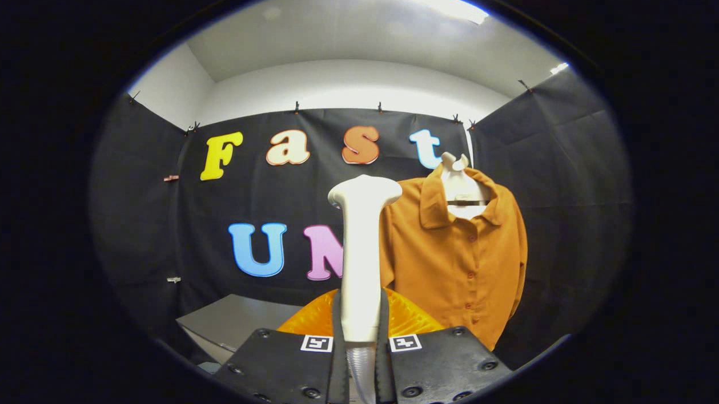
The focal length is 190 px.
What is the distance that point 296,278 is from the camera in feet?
2.587

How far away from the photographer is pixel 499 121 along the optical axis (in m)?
0.796

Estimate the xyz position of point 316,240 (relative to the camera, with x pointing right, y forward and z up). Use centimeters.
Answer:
(-20.0, 83.8, -20.4)

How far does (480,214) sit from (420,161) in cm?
70.4

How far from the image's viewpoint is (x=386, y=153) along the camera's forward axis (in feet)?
3.206

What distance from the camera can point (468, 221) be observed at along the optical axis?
0.346 meters

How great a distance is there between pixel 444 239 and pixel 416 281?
0.383 ft

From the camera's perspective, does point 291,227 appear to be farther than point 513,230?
Yes

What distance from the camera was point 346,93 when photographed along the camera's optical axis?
1.044 m

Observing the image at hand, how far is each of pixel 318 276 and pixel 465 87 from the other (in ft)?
6.910

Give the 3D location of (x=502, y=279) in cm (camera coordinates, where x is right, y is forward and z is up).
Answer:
(36.3, 32.8, -22.2)

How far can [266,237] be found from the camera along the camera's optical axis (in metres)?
0.798

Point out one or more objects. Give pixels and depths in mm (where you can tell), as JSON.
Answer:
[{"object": "white steamer", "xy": [361, 253]}, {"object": "orange shirt", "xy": [454, 258], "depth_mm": 348}]

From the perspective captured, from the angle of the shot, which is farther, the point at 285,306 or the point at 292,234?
the point at 292,234

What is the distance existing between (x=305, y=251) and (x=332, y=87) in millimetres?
1183

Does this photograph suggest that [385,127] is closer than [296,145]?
No

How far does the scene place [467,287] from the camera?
33.0 cm

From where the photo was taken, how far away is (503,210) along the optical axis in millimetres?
368
